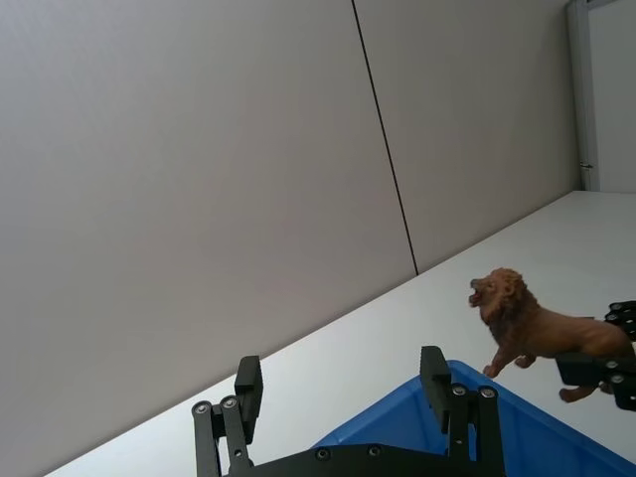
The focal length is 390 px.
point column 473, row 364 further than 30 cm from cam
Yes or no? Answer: yes
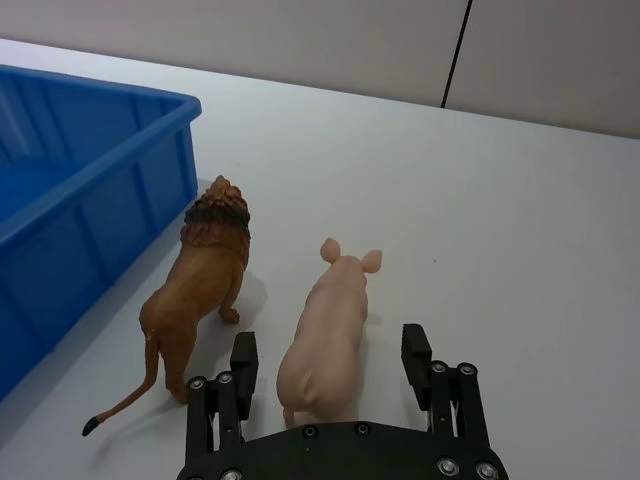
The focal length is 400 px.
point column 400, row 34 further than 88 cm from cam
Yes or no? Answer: no
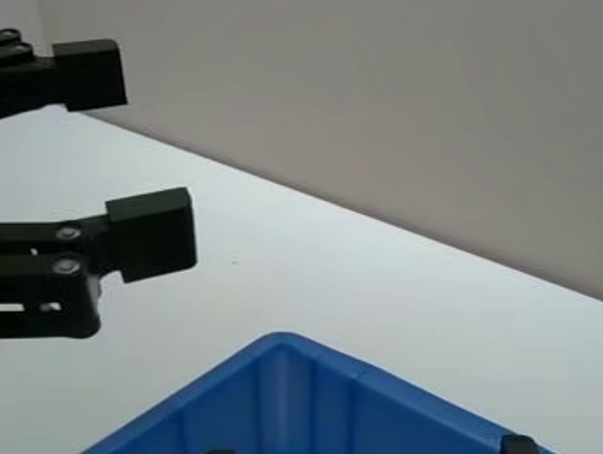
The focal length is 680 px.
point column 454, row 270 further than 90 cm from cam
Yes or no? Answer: no
